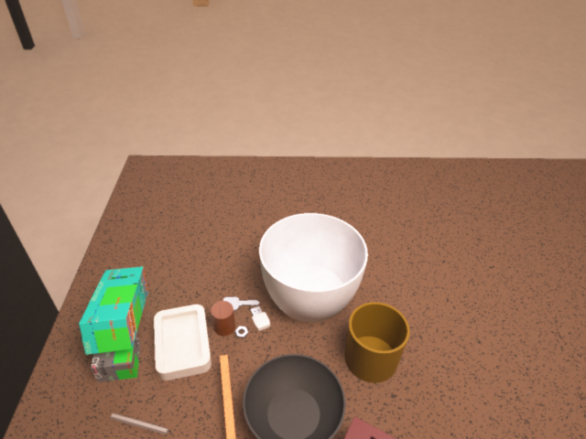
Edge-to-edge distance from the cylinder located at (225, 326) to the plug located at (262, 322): 2 centimeters
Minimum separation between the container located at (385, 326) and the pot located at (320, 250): 2 centimeters
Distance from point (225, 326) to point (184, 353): 5 centimeters
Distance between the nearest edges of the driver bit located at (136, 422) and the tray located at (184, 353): 5 centimeters
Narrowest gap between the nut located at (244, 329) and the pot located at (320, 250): 5 centimeters
